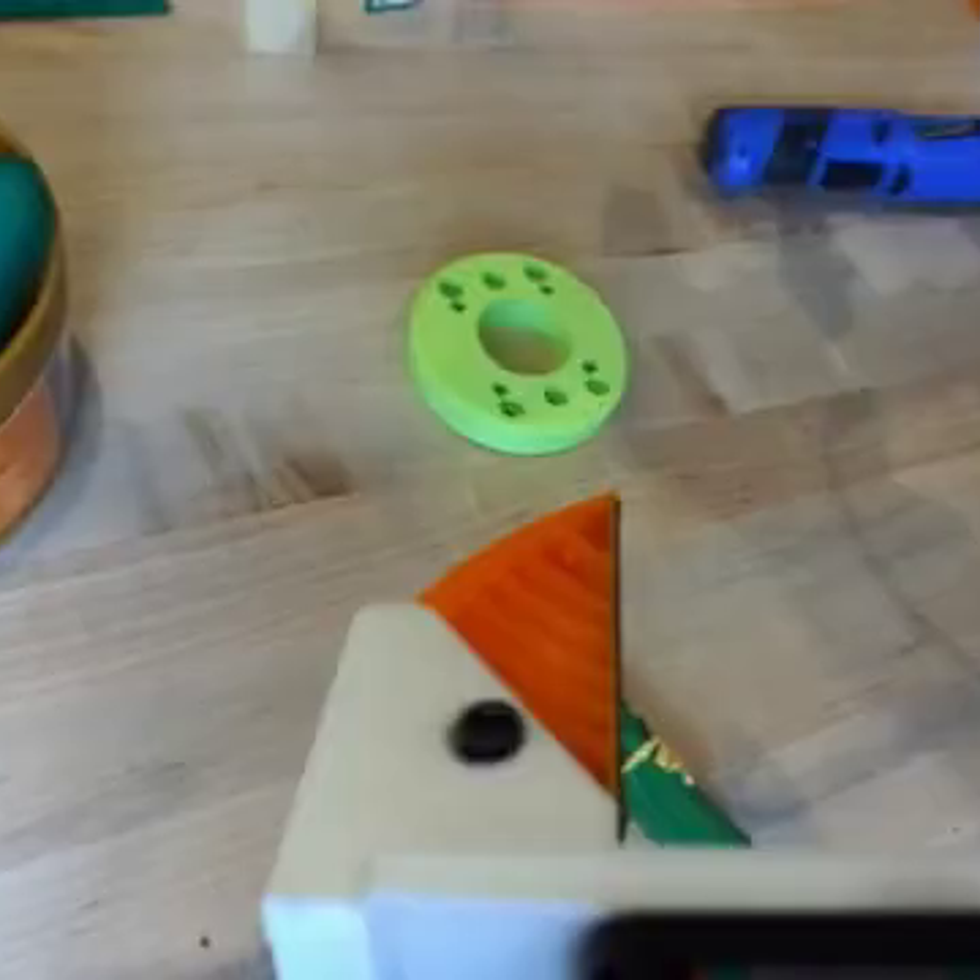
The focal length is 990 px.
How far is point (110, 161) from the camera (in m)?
0.402
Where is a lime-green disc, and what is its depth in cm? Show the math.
Position in the image: (515, 330)
Edge pixels: (412, 353), (624, 353)
Apparent size = 624 - 412 = 212 px
True size ≈ 8.7 cm
Distance from the camera = focal length × true size / apparent size = 990 × 8.7 / 212 = 40.6 cm
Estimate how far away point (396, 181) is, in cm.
44.6
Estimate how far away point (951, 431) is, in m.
0.484
